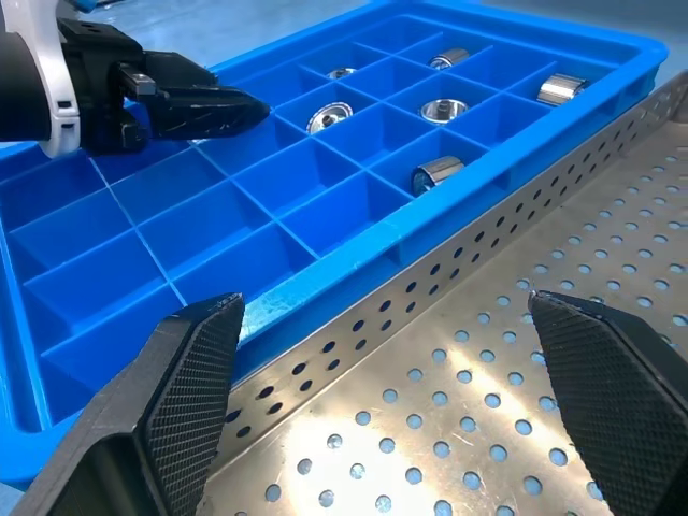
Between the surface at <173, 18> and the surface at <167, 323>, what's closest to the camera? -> The surface at <167, 323> is closer to the camera.
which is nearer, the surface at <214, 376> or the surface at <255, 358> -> The surface at <214, 376> is in front.
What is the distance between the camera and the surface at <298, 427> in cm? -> 18.1 centimetres, roughly.
